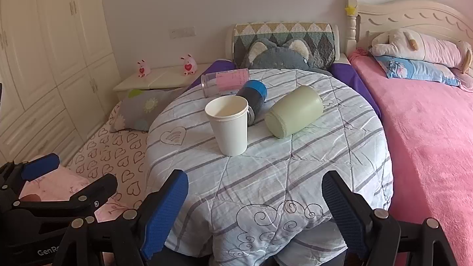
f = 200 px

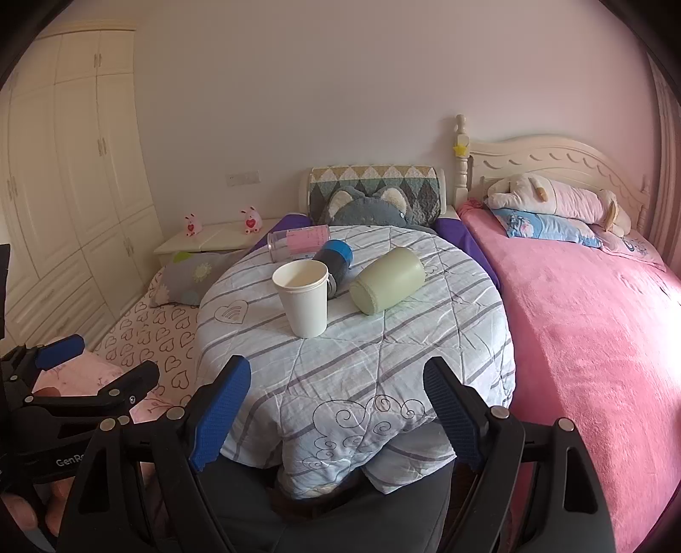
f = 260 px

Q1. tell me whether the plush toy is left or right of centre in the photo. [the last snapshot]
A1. right

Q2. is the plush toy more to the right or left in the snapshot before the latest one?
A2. right

